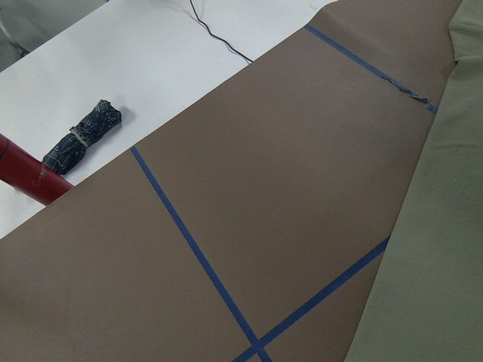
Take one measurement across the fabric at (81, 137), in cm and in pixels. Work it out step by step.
Physical span ≈ 5.2 cm
Edges: (72, 127), (89, 145)
Apparent span = sqrt((89 - 72)^2 + (145 - 127)^2) = 25 px
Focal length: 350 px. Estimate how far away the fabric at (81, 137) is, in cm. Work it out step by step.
Depth = focal length * physical span / apparent span = 350 * 5.2 / 25 = 72.8 cm
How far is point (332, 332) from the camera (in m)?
0.410
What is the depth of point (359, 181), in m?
0.491
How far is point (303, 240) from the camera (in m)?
0.471
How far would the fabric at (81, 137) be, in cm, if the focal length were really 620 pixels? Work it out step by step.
Depth = focal length * physical span / apparent span = 620 * 5.2 / 25 = 129.0 cm
